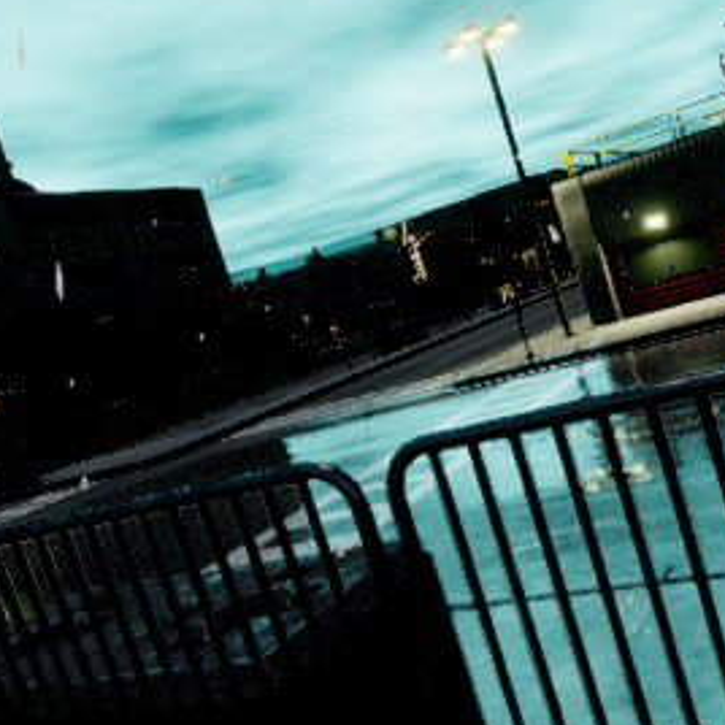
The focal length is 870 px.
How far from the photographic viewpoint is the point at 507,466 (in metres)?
13.4

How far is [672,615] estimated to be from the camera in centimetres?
586

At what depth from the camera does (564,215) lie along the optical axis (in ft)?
89.9

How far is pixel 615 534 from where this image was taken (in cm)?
866

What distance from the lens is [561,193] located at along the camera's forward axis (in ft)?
89.6

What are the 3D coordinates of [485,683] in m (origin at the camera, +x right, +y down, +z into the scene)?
(0.89, 2.21, 5.92)

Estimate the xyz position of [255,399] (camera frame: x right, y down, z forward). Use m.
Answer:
(-5.48, 2.08, 50.37)

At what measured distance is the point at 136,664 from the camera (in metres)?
2.24

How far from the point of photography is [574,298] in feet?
171

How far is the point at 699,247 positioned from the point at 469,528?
18.4 m

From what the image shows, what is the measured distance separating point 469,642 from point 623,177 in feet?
73.8

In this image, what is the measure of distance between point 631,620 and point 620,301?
886 inches

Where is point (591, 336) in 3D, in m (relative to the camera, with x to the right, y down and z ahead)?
(7.06, -0.75, 25.37)

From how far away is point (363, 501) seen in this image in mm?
1782

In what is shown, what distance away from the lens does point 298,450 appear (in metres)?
23.4
